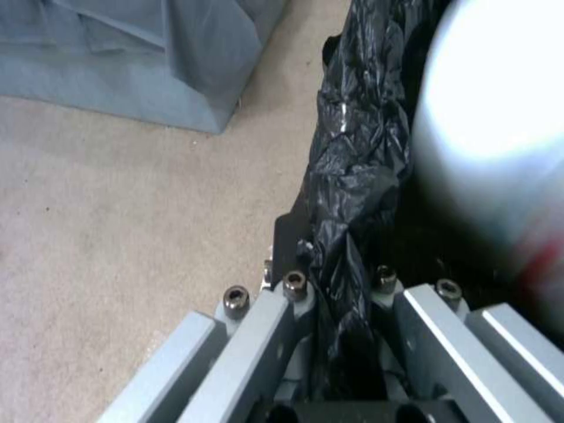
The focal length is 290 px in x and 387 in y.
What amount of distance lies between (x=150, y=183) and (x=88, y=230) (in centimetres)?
14.7

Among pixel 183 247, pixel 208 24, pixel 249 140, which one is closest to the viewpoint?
pixel 208 24

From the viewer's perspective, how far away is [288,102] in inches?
25.28

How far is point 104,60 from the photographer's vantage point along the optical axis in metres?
0.607

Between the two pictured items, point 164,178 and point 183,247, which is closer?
point 183,247

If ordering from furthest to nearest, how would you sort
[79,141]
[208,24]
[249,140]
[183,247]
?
[79,141]
[249,140]
[183,247]
[208,24]

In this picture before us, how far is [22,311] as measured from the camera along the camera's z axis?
0.561 meters

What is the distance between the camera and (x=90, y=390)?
0.464 m

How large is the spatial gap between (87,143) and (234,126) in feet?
1.337

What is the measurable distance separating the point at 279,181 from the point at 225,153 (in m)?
0.142

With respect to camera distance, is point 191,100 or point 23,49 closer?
point 191,100

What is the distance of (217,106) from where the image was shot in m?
0.600

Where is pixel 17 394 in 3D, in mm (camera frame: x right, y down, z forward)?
(-445, 227, 489)

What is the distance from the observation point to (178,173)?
2.049ft

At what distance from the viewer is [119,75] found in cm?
62.4

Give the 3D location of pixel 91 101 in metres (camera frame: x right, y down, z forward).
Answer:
(-0.491, -0.224, 0.748)

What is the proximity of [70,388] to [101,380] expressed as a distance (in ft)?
0.189

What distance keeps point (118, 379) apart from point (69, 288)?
0.203 m

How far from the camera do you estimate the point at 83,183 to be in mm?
683

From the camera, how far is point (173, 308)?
493mm

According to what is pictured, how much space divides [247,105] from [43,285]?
0.506 metres

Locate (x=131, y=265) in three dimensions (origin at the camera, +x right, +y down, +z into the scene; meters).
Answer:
(-0.284, 0.071, 0.550)

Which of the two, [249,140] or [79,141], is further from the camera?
[79,141]
